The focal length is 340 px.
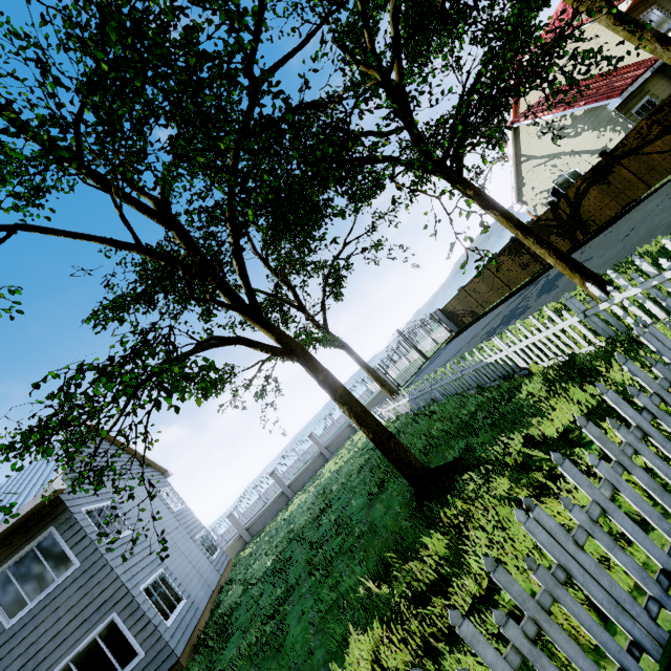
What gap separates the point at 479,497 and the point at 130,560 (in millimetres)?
11471

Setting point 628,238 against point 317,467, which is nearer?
point 628,238

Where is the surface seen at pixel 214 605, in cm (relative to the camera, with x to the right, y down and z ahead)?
(-464, 1034, 1285)

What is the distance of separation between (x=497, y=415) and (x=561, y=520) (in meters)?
3.46

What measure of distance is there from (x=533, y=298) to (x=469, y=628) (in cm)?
1481

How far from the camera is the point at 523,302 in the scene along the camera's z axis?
15.1 metres

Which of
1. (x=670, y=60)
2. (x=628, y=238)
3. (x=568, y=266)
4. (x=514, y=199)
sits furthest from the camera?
(x=514, y=199)

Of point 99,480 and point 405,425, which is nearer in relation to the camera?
point 99,480

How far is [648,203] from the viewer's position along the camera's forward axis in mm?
11680

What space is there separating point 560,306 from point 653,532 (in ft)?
27.0

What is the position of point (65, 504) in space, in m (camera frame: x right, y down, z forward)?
(-7.98, 5.01, 9.92)

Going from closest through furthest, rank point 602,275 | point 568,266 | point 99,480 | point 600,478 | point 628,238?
1. point 600,478
2. point 99,480
3. point 568,266
4. point 602,275
5. point 628,238

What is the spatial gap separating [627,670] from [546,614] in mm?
551

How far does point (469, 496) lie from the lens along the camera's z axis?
4.66 m

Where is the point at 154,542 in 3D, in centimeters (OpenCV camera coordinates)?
(-684, 783, 1269)

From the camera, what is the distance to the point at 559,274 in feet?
45.7

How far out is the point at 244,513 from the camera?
4391cm

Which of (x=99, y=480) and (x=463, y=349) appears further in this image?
(x=463, y=349)

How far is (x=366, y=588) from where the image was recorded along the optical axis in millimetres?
5129

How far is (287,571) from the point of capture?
9.15 meters

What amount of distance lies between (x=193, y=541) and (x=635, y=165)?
2475 cm

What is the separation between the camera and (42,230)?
5.99 metres

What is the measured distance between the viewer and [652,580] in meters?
2.21
